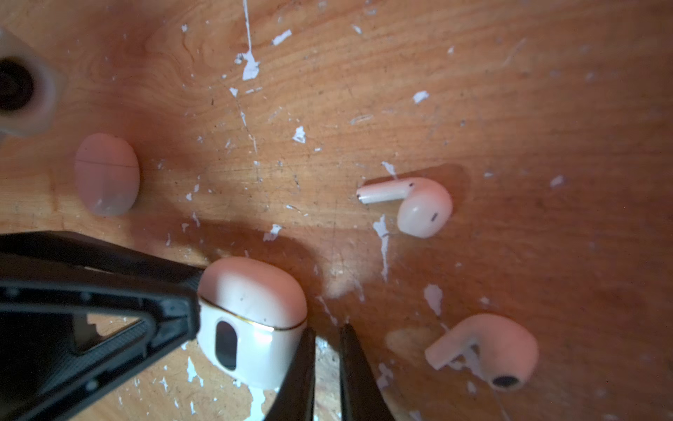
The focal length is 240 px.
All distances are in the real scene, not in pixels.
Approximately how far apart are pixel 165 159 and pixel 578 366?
20.4 cm

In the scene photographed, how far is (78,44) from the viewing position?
19.3 cm

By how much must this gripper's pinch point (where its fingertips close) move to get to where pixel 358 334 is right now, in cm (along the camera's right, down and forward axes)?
(1.1, -0.2, 0.0)

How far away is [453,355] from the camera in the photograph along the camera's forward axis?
0.080m

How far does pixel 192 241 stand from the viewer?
0.138 meters

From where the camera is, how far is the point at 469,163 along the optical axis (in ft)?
0.256

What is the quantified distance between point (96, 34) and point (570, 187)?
0.974 ft

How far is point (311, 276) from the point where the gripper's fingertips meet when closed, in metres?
0.025

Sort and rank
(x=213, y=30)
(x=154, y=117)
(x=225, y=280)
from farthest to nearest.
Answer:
(x=154, y=117) → (x=213, y=30) → (x=225, y=280)

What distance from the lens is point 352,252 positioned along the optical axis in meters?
0.096

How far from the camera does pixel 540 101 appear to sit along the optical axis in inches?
2.76

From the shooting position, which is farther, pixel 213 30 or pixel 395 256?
pixel 213 30

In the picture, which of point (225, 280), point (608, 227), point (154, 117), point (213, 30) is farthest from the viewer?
point (154, 117)

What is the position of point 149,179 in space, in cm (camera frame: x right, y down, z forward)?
(-11.8, -1.6, 15.5)

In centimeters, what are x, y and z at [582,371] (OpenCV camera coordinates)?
(7.3, 4.4, 6.7)

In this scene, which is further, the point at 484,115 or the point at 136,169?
the point at 136,169

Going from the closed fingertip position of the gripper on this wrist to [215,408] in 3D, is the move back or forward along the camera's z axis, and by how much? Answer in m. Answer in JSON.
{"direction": "forward", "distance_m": 0.038}

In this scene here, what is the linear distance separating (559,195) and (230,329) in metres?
0.118

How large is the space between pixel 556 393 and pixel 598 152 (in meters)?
0.066

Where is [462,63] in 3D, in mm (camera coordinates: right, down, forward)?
(44, -44, 79)

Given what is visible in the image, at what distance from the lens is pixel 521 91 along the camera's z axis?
72 millimetres

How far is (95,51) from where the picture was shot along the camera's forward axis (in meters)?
0.181

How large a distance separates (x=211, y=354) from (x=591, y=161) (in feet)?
0.473

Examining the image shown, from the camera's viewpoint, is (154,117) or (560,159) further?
(154,117)

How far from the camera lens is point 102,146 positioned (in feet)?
0.472

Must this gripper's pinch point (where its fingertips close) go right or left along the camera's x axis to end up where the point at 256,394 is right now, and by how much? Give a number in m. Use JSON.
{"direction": "left", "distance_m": 0.038}

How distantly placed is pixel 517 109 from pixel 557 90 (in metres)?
0.010
